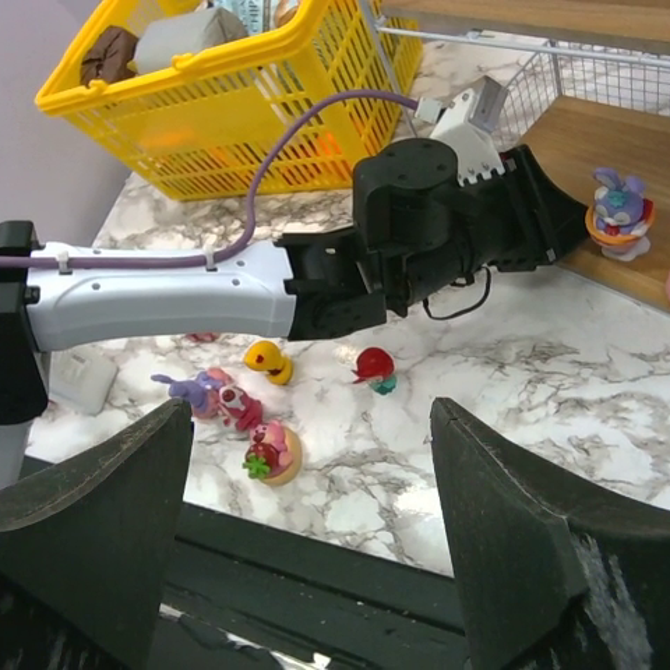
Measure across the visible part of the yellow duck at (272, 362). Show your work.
Real size ≈ 5.5 cm
Edge pixels: (250, 348), (291, 375)
Size in pixels = √((291 − 250)² + (375 − 348)²) = 49 px
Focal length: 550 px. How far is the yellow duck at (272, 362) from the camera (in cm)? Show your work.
Depth = focal length × real size / size in pixels = 550 × 5.5 / 49 = 61.7 cm
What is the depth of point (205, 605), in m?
0.52
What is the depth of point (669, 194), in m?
0.49
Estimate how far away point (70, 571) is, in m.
0.08
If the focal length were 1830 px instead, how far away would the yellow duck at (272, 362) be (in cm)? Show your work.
Depth = focal length × real size / size in pixels = 1830 × 5.5 / 49 = 205.4 cm
